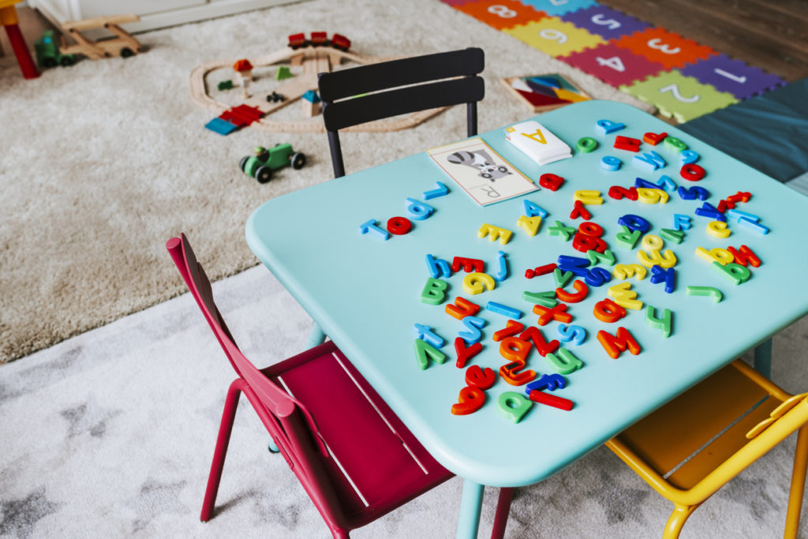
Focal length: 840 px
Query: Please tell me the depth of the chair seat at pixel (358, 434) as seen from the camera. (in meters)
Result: About 1.146 m.
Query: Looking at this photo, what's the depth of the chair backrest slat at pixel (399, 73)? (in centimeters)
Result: Roughly 144.1 cm from the viewpoint.
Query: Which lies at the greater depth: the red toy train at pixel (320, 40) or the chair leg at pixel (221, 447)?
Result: The more distant is the red toy train.
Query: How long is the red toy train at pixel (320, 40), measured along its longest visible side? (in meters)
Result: I'd say 0.180 m.
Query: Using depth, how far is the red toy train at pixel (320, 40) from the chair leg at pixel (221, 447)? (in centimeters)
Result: The distance is about 156.3 cm.
